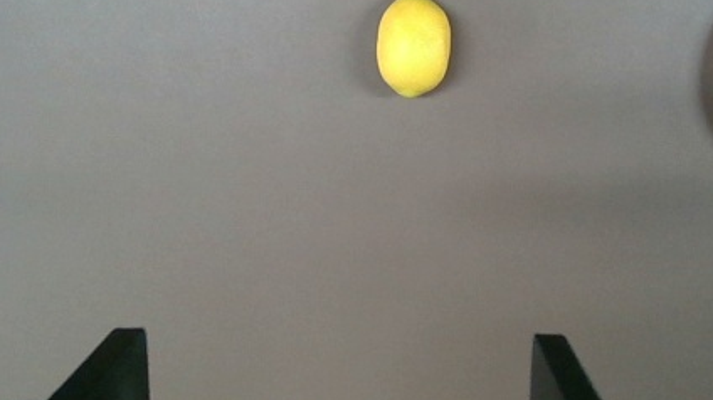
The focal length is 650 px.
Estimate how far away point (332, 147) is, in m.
0.604
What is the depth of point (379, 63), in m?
0.554
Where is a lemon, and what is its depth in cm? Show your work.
Position in the image: (416, 29)
Edges: (377, 42), (449, 42)
Size in pixels = 449 - 377 = 72 px
True size ~ 6.0 cm
Distance = focal length * true size / size in pixels = 650 * 6.0 / 72 = 54.2 cm
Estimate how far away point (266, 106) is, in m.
0.602
